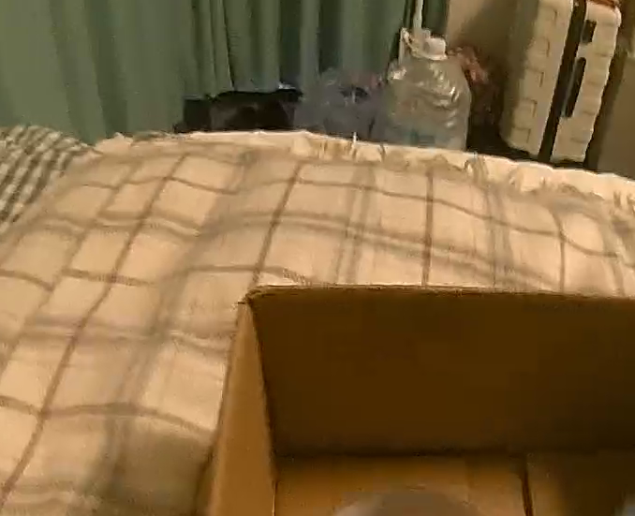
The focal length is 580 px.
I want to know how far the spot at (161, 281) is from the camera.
Somewhere near 32.1 cm.
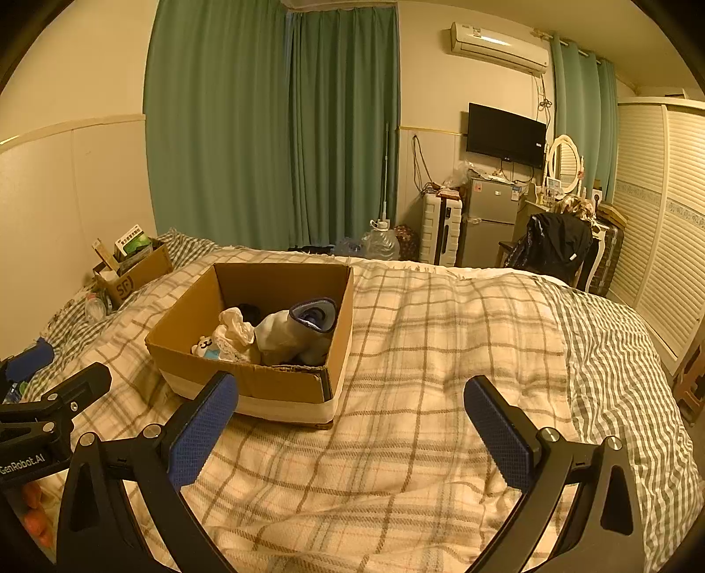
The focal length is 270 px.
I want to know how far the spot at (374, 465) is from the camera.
Somewhere near 22.2 cm.
